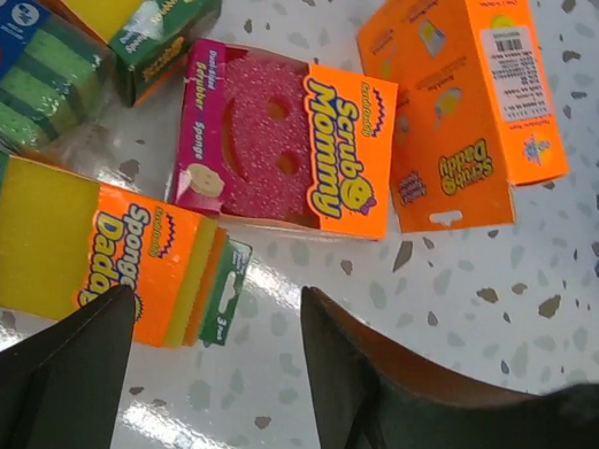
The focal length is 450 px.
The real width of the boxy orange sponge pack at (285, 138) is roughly 0.131 m.
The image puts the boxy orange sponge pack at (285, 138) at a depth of 0.268 m.
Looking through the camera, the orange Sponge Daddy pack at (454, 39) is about 0.241 m away.
